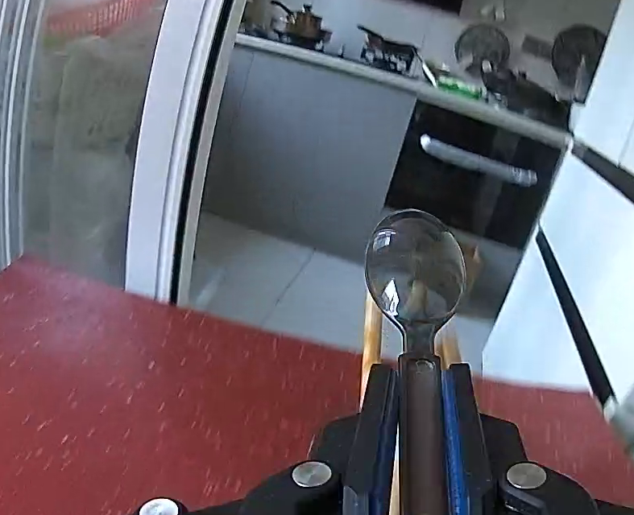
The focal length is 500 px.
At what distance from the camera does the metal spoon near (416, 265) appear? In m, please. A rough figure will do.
0.15 metres.
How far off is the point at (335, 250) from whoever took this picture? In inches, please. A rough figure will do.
83 inches.
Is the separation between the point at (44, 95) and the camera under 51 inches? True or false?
True.
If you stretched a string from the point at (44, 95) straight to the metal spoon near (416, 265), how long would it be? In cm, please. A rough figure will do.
67 centimetres.
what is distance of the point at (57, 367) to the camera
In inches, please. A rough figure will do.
17 inches.
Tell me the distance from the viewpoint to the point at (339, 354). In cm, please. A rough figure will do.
55 centimetres.
